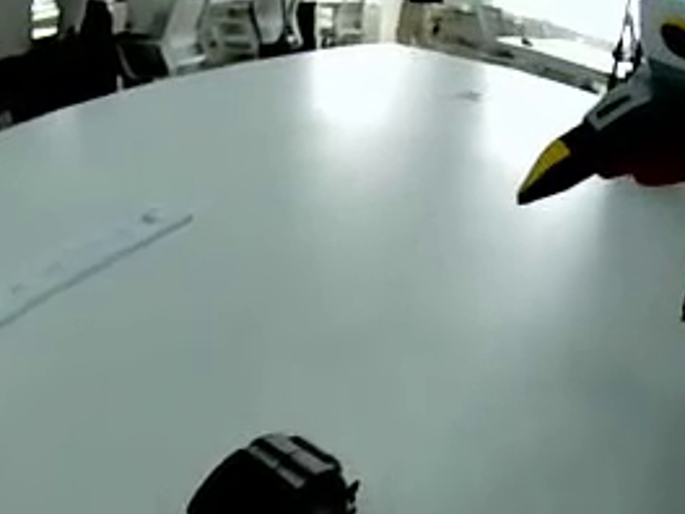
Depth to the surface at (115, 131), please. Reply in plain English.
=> The surface at (115, 131) sits about 85.0 cm away.
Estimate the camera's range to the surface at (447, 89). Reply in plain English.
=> Approximately 127.1 cm.
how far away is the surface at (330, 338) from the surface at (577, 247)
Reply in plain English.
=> Roughly 35.0 cm.
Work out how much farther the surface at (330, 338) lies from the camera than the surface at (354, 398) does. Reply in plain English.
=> Around 5.5 cm deeper.
